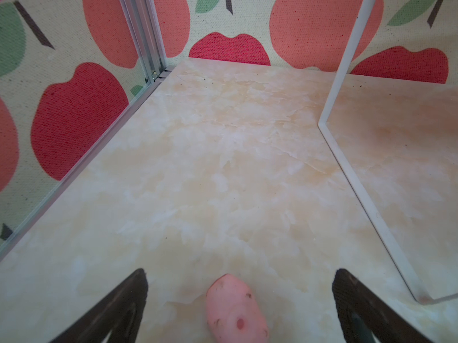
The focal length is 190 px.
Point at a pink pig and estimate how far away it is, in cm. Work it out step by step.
Location: (235, 311)
Opposite edges: (206, 308), (259, 308)
Size in pixels = 259 - 206 = 53 px
Actual size ≈ 3.4 cm
Distance = focal length × actual size / size in pixels = 190 × 3.4 / 53 = 12.2 cm
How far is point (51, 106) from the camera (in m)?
0.269
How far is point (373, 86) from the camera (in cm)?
35.0
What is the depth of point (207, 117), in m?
0.283
